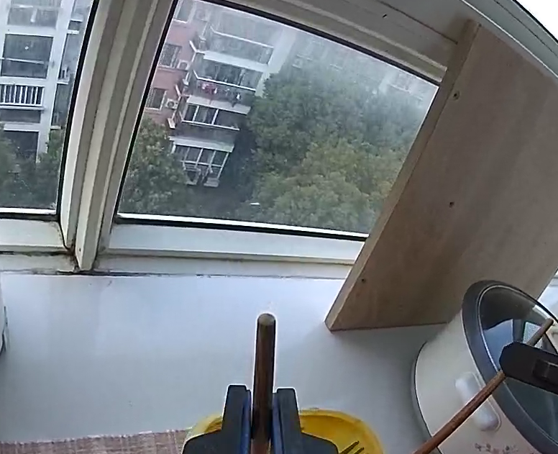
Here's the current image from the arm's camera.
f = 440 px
Distance of the white windowsill counter at (x=141, y=331) from the lens? A rough figure will do. Tell me briefly.
Estimated at 0.45 metres.
Tell me which of the wooden board at (x=479, y=187) and pixel (x=118, y=327) sits nearer to the lens. Tell me briefly.
Pixel (x=118, y=327).
Which one's nearer, the fork at (x=353, y=453) or pixel (x=409, y=5)? Tell me briefly.
The fork at (x=353, y=453) is closest.
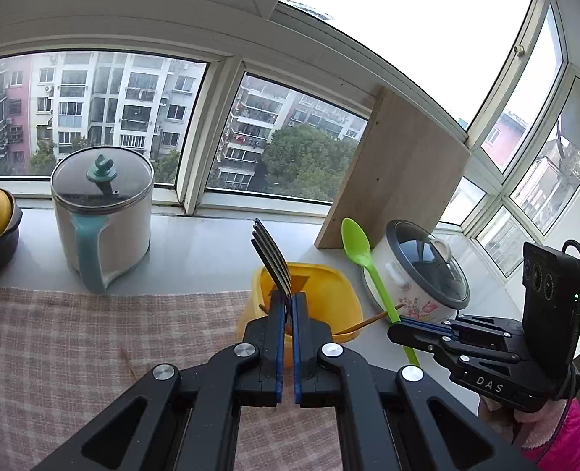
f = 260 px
Distance of pixel (x=309, y=283) from the lens? A rough figure will do. Tell me briefly.
Estimated at 0.39 metres.
Tell me which of the yellow bin at (x=327, y=287) and the metal fork at (x=270, y=253) sits nearer to the lens. Tell me briefly.
The metal fork.
Which one's nearer, pixel (x=420, y=273) or pixel (x=306, y=141)? Tell me briefly.
Pixel (x=420, y=273) is closest.
